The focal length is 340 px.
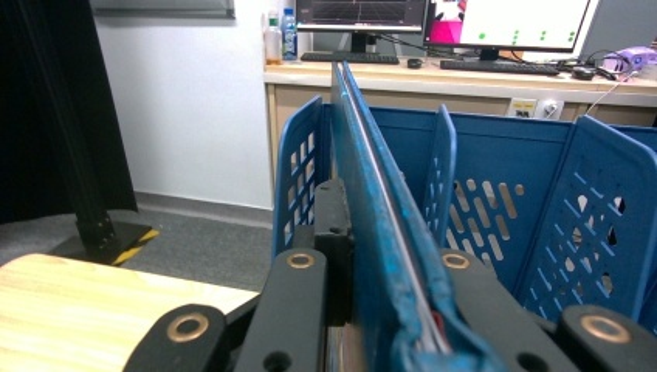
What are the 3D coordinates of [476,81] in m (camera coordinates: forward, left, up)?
(1.245, -0.554, 0.389)

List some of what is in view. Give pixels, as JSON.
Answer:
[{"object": "blue book", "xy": [372, 202]}, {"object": "keyboard", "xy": [349, 56]}, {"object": "dividers", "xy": [440, 166]}]

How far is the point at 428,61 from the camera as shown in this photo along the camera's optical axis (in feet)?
5.023

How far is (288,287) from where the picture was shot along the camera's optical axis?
64mm

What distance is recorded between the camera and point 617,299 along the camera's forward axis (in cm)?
15.3

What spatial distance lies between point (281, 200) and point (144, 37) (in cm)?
153.1

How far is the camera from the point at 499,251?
25.6 centimetres

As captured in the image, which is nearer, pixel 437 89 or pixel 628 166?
pixel 628 166

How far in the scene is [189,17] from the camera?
1.301m

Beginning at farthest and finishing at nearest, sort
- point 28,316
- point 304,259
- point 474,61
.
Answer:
point 474,61 > point 28,316 > point 304,259

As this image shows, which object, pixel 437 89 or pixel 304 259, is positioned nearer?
pixel 304 259

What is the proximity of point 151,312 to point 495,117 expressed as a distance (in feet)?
1.381

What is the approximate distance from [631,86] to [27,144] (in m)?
2.195

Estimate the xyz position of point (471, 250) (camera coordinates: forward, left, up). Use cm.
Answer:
(26.1, -11.2, -5.0)

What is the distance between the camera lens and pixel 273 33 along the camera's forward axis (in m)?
1.323

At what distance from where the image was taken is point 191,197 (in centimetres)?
168.9

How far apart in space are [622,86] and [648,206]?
138.4cm

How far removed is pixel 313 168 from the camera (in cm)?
22.9
